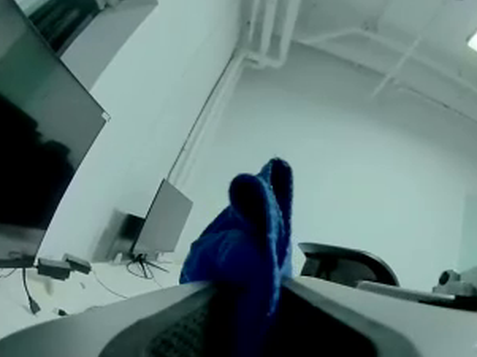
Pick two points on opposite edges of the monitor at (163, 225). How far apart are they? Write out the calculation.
Actual span ≈ 35.0 cm
Opposite edges: (151, 253), (178, 191)
Span in the image = √((178 − 151)² + (253 − 191)²) = 68 px
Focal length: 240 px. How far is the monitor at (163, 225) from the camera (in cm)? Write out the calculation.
Distance from the camera = focal length × actual span / span in the image = 240 × 35.0 / 68 = 123.5 cm
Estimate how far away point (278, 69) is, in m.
2.457
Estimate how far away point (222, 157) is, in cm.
211.7
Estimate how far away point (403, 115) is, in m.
2.457
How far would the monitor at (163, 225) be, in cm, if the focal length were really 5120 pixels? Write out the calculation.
Distance from the camera = focal length × actual span / span in the image = 5120 × 35.0 / 68 = 2635.3 cm
